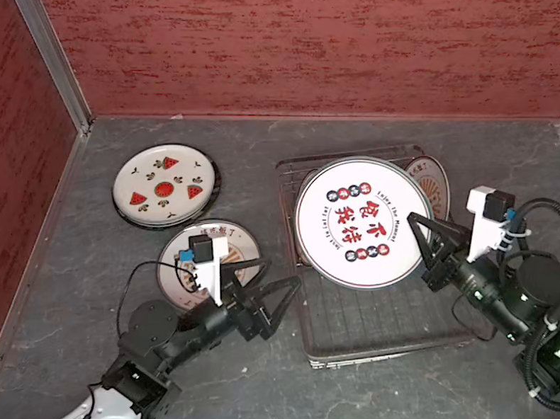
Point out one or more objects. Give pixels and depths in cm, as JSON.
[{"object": "strawberry pattern white plate", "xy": [159, 184], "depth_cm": 108.3}]
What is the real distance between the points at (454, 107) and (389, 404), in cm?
72.5
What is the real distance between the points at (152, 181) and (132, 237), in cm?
12.7
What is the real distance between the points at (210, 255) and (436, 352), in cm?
45.5
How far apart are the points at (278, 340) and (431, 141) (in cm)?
59.4
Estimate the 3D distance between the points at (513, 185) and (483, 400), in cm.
48.2
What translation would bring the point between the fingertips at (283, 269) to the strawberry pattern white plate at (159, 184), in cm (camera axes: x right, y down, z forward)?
-27.9, -11.2, 34.3
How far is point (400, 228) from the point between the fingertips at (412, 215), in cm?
2.6
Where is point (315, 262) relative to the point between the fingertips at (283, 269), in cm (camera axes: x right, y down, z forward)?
4.5, -0.5, 2.3
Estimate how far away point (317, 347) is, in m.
0.892
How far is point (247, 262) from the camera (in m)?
0.765
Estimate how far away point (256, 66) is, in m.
1.156
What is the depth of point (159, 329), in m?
0.597
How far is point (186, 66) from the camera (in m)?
1.165
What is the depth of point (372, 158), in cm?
70.2
